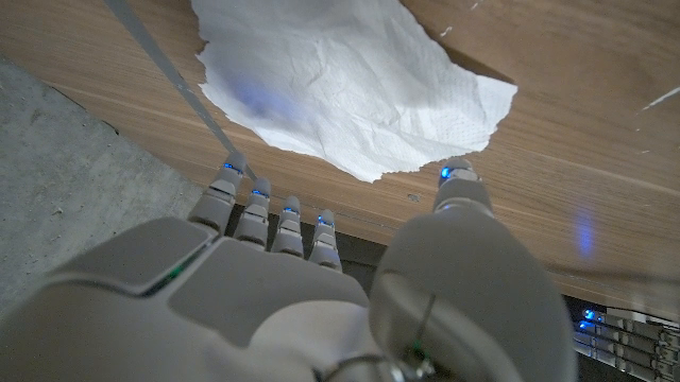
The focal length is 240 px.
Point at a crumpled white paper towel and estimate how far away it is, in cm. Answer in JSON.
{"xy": [340, 79], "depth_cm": 15.9}
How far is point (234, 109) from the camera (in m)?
0.233
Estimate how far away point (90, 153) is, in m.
0.371
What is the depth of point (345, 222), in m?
0.598
